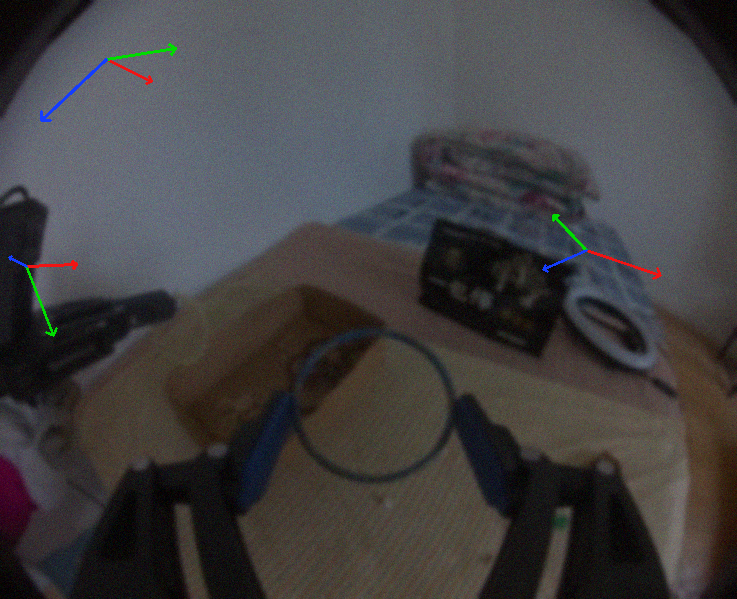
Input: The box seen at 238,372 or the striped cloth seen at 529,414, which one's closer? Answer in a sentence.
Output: For the striped cloth seen at 529,414 versus the box seen at 238,372, closer to the camera is the striped cloth.
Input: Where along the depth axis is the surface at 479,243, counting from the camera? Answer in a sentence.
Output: The distance between the lens and the surface at 479,243 is 39.8cm.
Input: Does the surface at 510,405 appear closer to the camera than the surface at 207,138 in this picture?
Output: Yes
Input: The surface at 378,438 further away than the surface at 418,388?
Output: No
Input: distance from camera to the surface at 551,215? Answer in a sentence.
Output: From where the picture was taken, the surface at 551,215 is about 90.1cm away.
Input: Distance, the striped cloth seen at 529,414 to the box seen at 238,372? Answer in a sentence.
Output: The striped cloth seen at 529,414 and the box seen at 238,372 are 39.9cm apart.
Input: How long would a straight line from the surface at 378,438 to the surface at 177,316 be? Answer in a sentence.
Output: A string stretched from the surface at 378,438 to the surface at 177,316 would measure 44.7cm.
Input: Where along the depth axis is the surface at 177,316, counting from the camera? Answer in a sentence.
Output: The camera depth at the surface at 177,316 is 46.7cm.
